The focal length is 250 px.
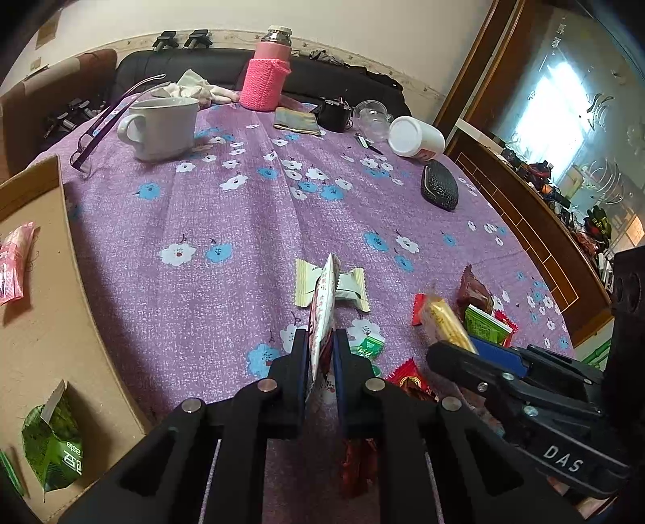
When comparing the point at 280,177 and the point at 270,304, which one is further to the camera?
the point at 280,177

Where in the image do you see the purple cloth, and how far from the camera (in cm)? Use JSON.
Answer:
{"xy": [242, 210], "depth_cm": 20.1}

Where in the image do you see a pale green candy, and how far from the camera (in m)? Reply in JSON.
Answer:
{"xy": [347, 286], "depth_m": 0.168}

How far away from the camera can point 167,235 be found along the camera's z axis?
164 millimetres

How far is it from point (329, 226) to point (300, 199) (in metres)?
0.042

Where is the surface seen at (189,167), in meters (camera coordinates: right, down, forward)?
(-0.139, -0.110, 0.220)

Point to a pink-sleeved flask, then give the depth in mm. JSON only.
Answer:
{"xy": [268, 77], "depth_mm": 349}

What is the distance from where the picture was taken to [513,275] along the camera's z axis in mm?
304

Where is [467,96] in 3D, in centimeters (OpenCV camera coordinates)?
(94.8, -112.9, 109.0)

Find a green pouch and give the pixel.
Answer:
[53,452]

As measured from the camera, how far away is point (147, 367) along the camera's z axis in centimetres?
10.6

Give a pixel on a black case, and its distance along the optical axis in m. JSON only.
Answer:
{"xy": [440, 190], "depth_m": 0.320}

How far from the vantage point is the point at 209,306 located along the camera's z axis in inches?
5.62

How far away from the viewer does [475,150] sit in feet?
3.289

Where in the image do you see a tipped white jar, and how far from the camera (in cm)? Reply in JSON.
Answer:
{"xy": [415, 137], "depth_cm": 39.4}

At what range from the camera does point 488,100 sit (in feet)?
2.994

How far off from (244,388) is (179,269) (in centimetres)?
11.1

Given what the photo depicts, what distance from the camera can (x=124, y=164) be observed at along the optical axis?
0.195 m

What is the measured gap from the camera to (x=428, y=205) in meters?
0.326

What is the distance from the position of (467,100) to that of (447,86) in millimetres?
325

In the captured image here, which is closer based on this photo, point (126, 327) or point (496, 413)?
point (496, 413)

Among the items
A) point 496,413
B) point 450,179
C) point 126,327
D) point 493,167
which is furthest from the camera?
point 493,167

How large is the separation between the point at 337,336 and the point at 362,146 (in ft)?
1.322
